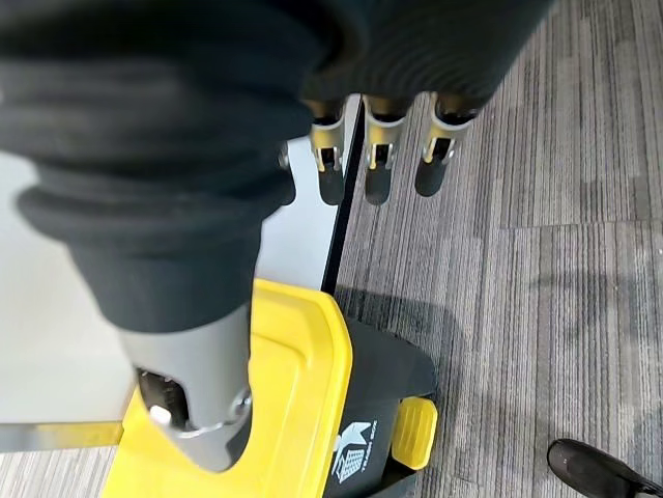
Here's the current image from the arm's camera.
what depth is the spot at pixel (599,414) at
The camera is 483 millimetres from the spot at pixel (599,414).
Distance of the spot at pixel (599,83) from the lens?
Around 617 millimetres.
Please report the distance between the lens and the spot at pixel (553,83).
The spot at pixel (553,83) sits about 664 millimetres away.
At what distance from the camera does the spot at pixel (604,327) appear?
That's 513 millimetres.
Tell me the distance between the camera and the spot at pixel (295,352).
Around 317 millimetres.
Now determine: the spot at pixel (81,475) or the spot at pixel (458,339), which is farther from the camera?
The spot at pixel (458,339), by depth.
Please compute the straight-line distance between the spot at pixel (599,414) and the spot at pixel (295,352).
Straight line: 489 millimetres.
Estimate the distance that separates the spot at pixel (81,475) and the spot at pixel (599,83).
Looks like 1053 millimetres.
